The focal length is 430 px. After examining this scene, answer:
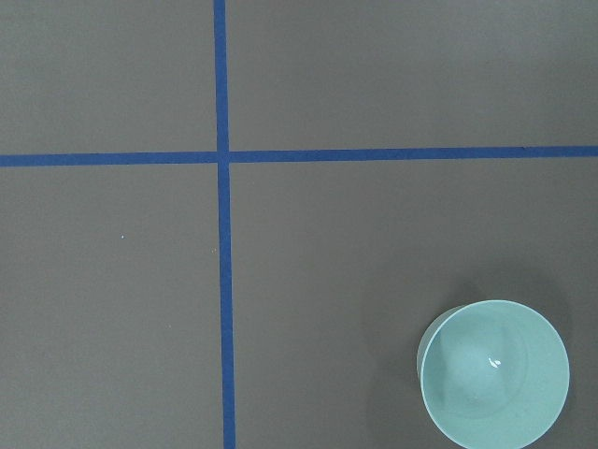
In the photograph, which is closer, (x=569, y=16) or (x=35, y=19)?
(x=35, y=19)

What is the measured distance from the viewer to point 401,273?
1.261ft

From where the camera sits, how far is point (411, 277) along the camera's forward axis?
0.39 meters

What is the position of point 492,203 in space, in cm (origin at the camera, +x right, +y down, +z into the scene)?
(17.4, -2.1, 39.0)

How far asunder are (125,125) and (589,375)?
1.544ft

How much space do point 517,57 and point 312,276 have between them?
272 mm

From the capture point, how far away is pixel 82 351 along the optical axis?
1.207 ft

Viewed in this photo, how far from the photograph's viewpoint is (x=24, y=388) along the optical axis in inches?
14.36

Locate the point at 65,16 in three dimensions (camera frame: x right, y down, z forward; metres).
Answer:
(-0.200, -0.181, 0.371)

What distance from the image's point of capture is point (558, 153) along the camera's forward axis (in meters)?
0.39

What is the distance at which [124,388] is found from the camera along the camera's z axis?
14.54 inches

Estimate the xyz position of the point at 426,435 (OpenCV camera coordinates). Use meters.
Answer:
(0.113, 0.186, 0.385)

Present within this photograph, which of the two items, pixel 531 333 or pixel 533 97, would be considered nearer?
pixel 531 333

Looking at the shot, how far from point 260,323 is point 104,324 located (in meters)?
0.13

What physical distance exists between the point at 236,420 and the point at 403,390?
0.485 ft

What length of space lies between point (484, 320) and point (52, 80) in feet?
1.41

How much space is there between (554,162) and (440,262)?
0.458 ft

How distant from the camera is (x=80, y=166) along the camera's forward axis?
1.214 ft

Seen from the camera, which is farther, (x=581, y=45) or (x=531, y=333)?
(x=581, y=45)

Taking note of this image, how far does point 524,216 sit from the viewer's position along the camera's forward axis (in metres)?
0.39

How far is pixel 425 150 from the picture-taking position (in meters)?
0.39
